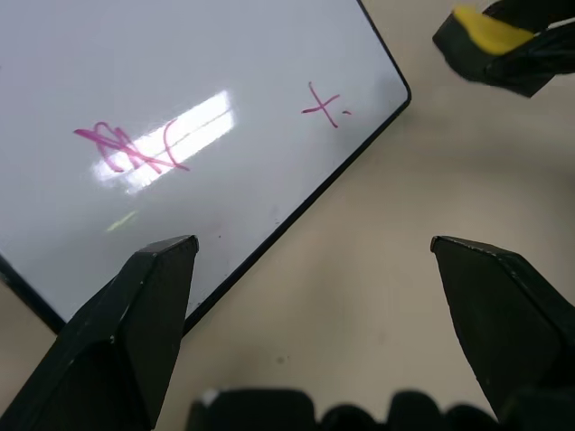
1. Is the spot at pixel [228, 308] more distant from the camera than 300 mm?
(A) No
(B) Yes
(A)
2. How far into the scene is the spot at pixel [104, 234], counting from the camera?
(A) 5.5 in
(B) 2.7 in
(A)
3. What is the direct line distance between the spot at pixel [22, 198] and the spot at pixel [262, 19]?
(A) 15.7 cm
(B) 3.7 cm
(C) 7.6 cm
(A)
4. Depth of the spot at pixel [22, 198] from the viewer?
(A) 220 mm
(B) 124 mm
(B)
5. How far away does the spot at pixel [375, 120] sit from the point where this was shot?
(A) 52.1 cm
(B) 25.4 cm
(B)
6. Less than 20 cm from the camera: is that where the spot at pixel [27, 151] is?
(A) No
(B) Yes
(B)
